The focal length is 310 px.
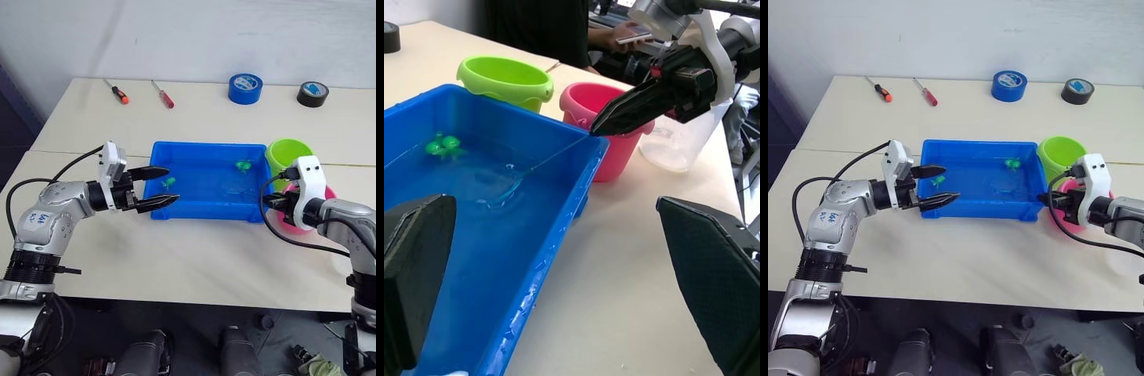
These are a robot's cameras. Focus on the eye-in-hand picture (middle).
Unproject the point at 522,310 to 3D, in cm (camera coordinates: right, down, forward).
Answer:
(-2.5, 6.2, 15.5)

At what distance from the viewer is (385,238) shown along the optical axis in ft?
0.205

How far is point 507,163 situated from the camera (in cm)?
35.7

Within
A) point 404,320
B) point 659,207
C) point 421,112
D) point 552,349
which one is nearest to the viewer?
point 404,320

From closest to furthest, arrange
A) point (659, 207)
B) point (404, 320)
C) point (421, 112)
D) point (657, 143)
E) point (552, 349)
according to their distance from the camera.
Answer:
point (404, 320) → point (659, 207) → point (552, 349) → point (421, 112) → point (657, 143)

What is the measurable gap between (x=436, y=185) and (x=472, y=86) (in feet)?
0.390

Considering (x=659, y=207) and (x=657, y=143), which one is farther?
(x=657, y=143)

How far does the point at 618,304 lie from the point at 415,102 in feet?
0.885

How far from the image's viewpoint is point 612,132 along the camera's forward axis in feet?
0.923

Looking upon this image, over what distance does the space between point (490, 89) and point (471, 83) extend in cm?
2.2

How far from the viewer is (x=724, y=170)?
51.8 cm

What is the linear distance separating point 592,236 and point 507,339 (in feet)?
0.576

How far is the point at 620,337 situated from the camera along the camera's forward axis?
236 millimetres

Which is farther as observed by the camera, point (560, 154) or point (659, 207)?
point (560, 154)

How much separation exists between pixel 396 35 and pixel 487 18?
432 mm

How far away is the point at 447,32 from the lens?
767mm

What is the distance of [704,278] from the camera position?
0.251ft

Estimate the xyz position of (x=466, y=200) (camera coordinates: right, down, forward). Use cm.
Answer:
(-10.2, 1.3, 29.1)

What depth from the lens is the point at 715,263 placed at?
0.073 m

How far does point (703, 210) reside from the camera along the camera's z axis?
8.3cm

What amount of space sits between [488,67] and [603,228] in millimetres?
253

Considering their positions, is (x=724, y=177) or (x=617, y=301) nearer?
(x=617, y=301)

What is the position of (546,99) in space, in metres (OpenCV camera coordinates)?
(-0.030, -0.103, 0.356)
